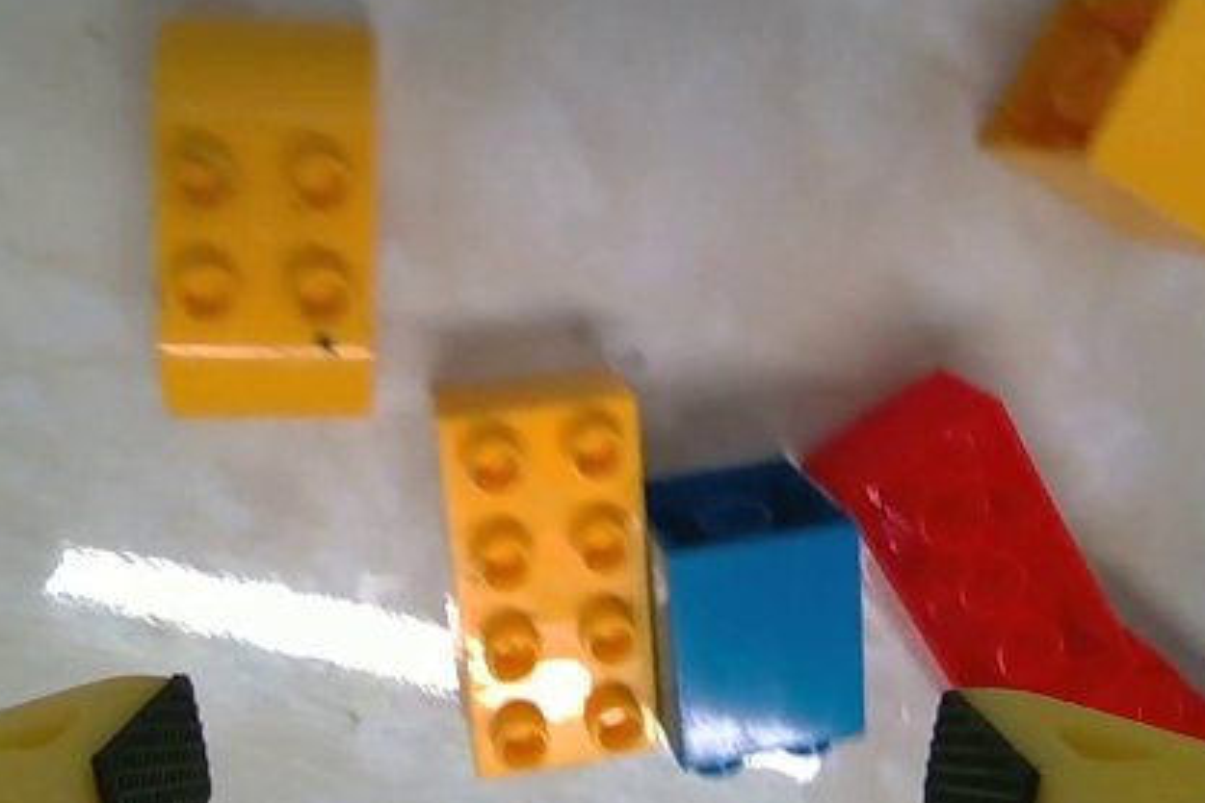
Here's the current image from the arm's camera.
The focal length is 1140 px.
Operator: Scanning the photo from top to bottom, which of the yellow-orange brick at (541, 457) or the yellow lego at (267, 171) would you reach last?
(1) the yellow-orange brick (2) the yellow lego
Robot: (1) the yellow-orange brick
Operator: If someone accidentally deleted half the image and the yellow lego at (267, 171) survived, which half went, left or right?
(1) left (2) right
Robot: (2) right
Operator: If this image were a map with north pointing up, which of the yellow lego at (267, 171) or the yellow-orange brick at (541, 457) would lie further north?
(1) the yellow-orange brick (2) the yellow lego
Robot: (2) the yellow lego
Operator: Reading the image from its left edge, does the red lego at (940, 486) come later than the yellow-orange brick at (541, 457)?
(1) yes (2) no
Robot: (1) yes
Operator: Imagine looking back at the camera from the far side of the scene. Would the red lego at (940, 486) be on your right or left compared to the yellow lego at (267, 171)?
(1) right (2) left
Robot: (2) left
